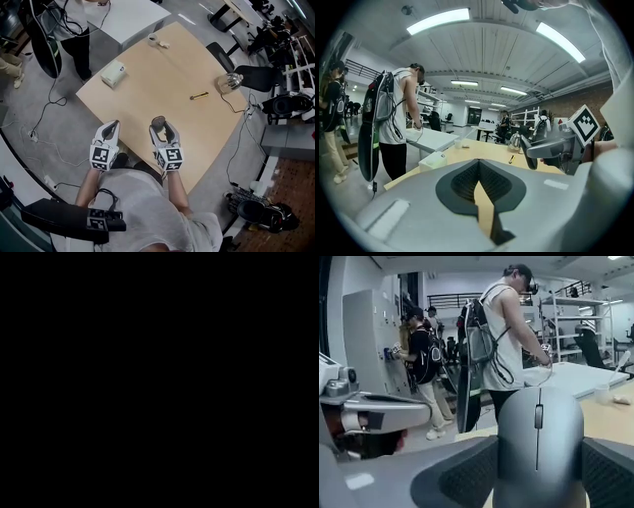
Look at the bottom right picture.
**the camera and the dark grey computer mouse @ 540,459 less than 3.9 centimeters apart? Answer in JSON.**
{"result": false}

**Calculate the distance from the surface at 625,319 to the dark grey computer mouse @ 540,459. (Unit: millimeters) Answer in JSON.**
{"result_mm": 6282}

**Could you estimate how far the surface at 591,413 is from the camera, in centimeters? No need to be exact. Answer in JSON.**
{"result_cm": 46}

